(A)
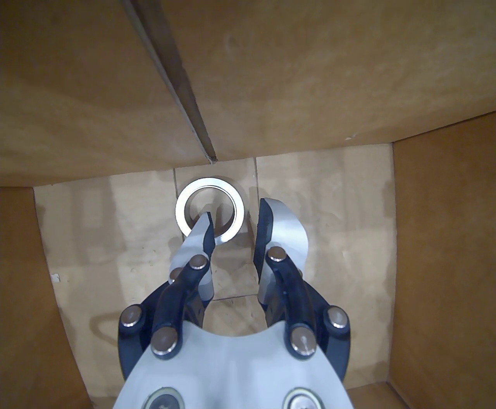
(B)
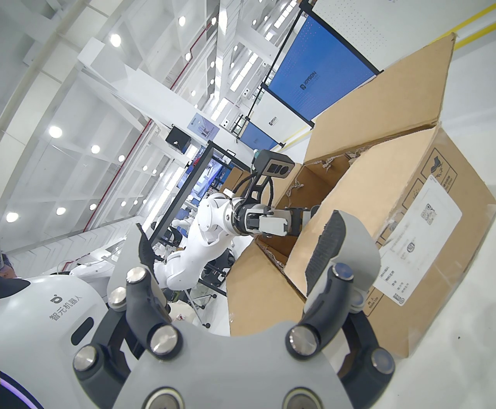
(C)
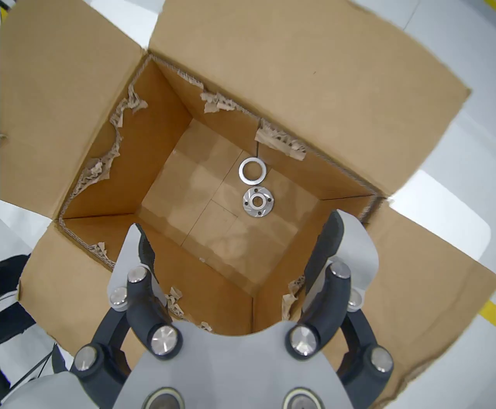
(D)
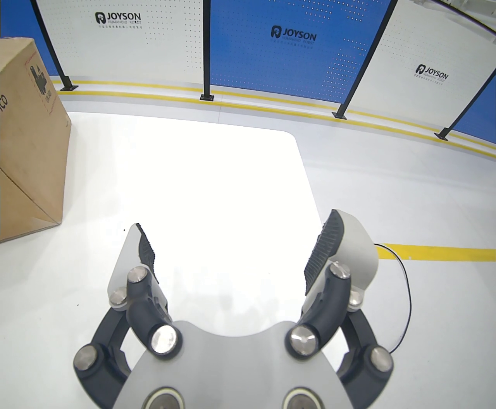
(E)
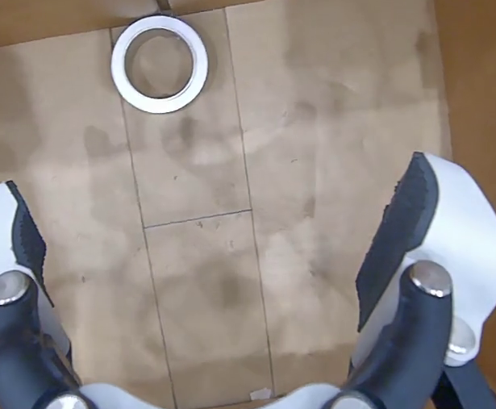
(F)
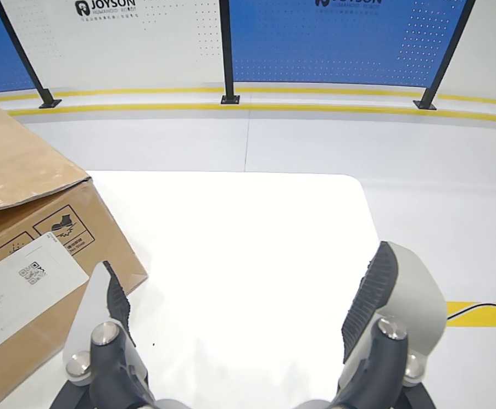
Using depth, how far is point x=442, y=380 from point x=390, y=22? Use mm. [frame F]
2019
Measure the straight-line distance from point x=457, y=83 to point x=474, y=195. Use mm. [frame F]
1106
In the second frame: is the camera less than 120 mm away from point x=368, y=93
no
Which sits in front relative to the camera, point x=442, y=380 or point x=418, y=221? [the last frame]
point x=442, y=380
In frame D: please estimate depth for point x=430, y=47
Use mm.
1551
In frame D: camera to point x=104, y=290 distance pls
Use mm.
212
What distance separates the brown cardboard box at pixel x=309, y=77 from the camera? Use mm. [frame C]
171
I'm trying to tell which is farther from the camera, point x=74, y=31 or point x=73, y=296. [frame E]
point x=73, y=296
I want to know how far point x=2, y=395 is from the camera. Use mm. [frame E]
69
